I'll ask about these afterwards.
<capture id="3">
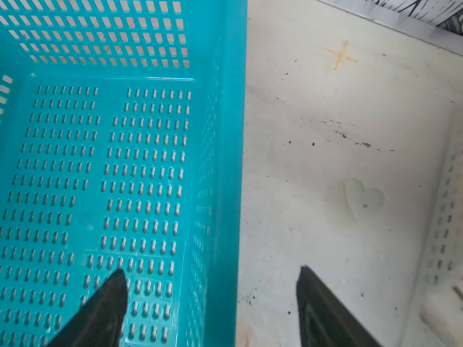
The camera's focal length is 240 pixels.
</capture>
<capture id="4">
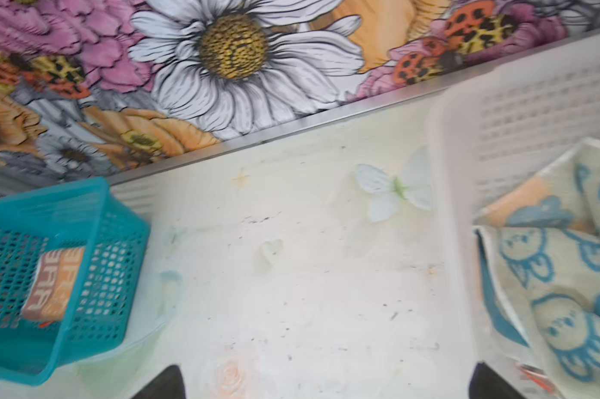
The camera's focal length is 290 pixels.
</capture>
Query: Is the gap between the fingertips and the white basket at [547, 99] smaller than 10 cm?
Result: no
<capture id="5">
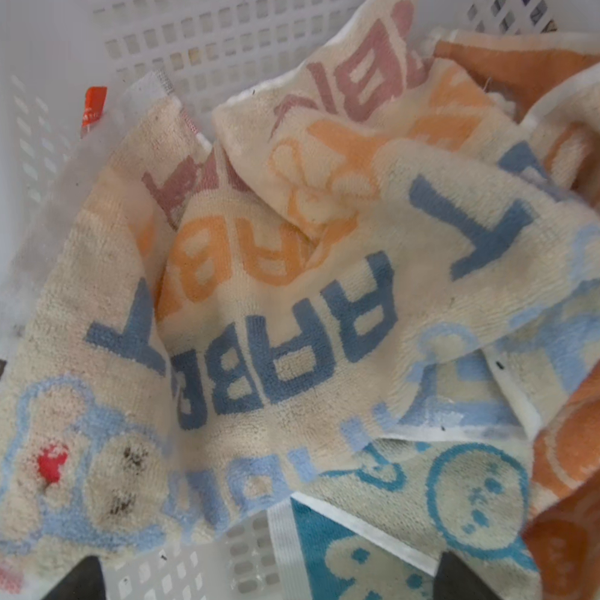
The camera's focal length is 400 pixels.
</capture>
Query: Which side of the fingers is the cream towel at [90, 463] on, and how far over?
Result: left: 5.9 cm
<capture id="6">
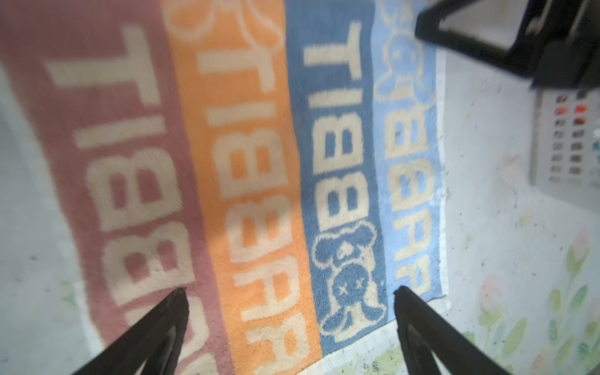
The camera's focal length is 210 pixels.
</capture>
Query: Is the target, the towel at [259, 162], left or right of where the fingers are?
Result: left
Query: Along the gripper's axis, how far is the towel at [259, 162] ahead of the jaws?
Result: 6.4 cm
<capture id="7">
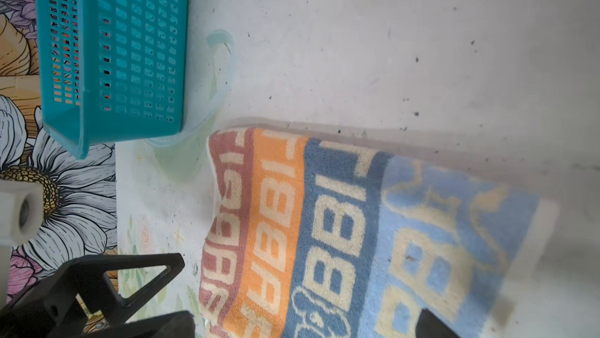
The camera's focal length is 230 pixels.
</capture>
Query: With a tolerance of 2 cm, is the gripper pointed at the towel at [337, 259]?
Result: no
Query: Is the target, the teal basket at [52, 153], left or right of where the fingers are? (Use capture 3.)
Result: left
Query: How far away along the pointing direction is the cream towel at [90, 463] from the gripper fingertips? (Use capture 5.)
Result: 4.5 cm
